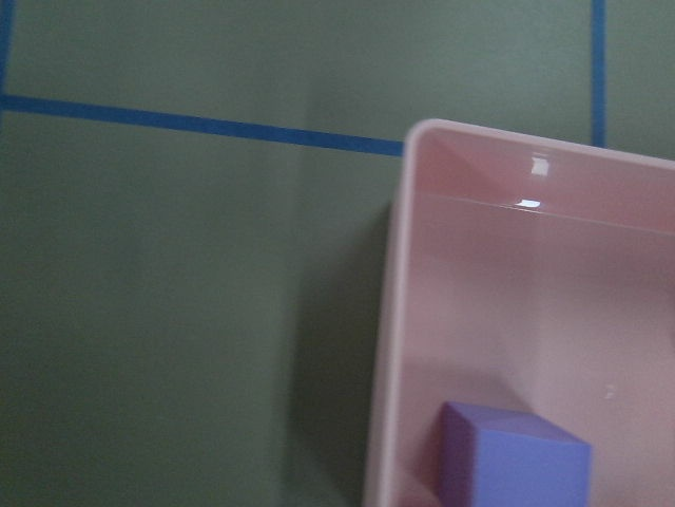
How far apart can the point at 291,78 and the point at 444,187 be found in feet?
0.423

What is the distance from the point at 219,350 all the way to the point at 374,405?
0.349 feet

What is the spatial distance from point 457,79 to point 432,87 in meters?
0.018

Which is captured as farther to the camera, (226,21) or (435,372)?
(226,21)

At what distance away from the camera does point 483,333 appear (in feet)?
1.057

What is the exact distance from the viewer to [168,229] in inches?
12.84

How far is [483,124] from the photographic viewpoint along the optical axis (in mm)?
337

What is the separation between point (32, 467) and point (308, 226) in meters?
0.232

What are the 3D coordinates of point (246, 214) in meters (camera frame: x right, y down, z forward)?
(-0.061, -0.027, 0.327)

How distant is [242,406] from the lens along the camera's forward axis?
12.50 inches

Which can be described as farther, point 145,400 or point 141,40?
point 141,40

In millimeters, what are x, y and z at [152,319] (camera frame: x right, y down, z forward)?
(-122, 42, 322)

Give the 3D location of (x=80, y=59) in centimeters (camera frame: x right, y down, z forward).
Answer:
(-17.7, -13.5, 33.6)

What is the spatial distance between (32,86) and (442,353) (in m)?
0.331

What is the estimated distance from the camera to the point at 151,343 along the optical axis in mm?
321

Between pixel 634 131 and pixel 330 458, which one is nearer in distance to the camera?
pixel 330 458

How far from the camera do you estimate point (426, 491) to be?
309 millimetres

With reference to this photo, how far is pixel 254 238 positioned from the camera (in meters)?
0.326

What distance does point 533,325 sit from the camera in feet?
1.062

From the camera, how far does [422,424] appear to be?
0.315 metres

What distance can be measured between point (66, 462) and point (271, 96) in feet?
0.891
